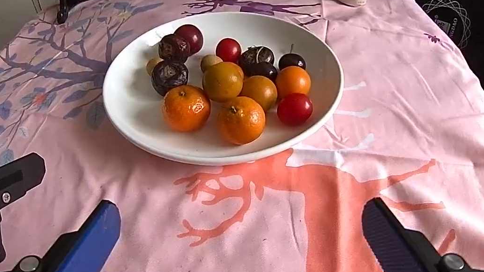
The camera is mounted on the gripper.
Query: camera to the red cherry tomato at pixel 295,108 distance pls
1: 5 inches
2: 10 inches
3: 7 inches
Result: 2
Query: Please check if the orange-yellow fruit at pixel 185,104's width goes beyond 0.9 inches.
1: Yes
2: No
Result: 1
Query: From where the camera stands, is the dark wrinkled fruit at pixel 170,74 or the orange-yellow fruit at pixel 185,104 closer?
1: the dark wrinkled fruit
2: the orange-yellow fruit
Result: 2
